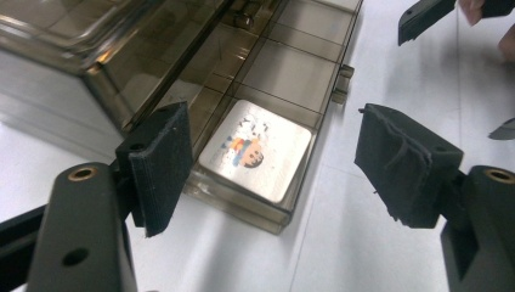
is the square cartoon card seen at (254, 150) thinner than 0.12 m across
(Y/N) Y.
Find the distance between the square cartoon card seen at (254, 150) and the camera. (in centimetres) About 16.9 cm.
